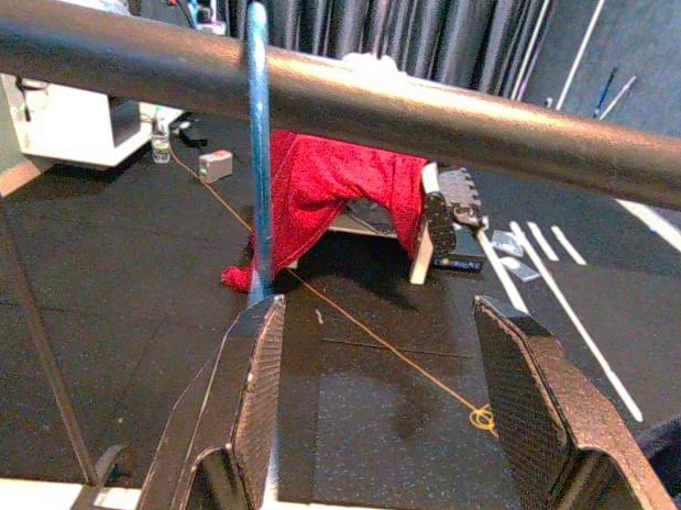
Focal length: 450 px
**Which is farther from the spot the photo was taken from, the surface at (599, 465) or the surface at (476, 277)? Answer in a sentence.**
The surface at (476, 277) is more distant.

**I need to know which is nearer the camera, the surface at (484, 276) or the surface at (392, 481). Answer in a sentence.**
The surface at (392, 481) is closer.

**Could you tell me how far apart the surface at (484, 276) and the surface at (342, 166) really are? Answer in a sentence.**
It's about 80 centimeters.

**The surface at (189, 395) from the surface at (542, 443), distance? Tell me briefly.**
Somewhere around 6 centimeters.

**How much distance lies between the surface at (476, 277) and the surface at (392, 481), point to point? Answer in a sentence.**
My estimate is 93 centimeters.

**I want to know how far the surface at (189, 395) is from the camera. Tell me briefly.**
8 centimeters from the camera.

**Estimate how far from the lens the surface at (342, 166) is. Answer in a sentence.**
The surface at (342, 166) sits about 122 centimeters away.

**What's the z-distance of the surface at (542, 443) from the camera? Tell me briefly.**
About 7 centimeters from the camera.

